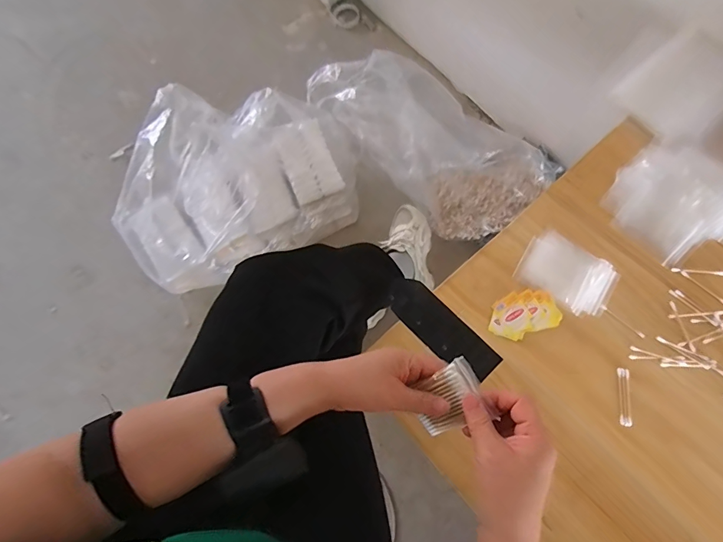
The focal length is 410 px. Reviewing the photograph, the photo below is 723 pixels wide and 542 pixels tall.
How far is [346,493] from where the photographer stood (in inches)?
23.88

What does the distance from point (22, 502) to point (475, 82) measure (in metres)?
1.390

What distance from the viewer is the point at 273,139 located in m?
0.983

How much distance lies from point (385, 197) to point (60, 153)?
0.967 metres

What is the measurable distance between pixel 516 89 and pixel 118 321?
4.263 feet

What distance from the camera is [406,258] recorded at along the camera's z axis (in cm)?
86.1

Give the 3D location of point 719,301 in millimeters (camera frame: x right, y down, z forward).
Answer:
(500, 44, 541)

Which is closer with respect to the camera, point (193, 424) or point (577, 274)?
point (193, 424)

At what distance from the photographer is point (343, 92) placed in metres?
1.042

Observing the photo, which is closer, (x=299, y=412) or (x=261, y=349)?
(x=299, y=412)

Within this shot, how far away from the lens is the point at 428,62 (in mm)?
1390

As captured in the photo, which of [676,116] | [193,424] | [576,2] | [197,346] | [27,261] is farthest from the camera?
[27,261]

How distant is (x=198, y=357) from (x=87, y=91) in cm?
126.1

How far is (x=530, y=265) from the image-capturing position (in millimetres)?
572

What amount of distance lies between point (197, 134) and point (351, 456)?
773 mm

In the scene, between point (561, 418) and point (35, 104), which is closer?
point (561, 418)

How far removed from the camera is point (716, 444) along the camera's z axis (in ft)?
1.645

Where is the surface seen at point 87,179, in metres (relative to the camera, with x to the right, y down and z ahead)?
(-0.777, -0.259, 1.245)

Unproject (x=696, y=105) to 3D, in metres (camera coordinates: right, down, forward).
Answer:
(0.527, -0.261, 0.614)

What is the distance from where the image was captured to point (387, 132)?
106.8cm

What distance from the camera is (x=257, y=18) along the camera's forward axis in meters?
1.573

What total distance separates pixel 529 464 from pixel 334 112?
102.8cm

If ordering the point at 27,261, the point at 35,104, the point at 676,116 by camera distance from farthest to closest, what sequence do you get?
the point at 35,104 → the point at 27,261 → the point at 676,116
